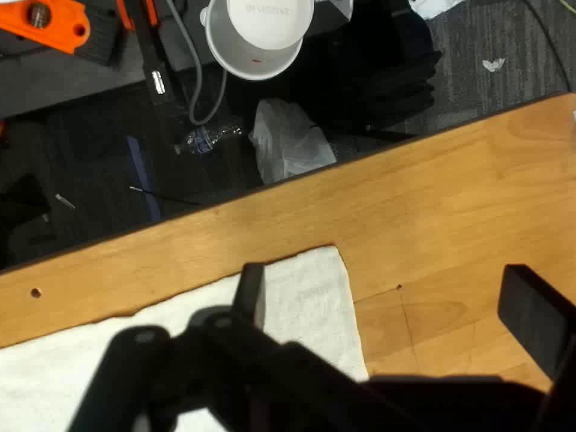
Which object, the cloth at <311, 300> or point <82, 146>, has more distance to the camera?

Point <82, 146>.

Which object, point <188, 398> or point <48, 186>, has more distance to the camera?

Point <48, 186>.

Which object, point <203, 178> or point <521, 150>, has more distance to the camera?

Point <203, 178>.

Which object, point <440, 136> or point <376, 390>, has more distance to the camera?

Point <440, 136>.

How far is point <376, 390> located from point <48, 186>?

~128.1 cm.

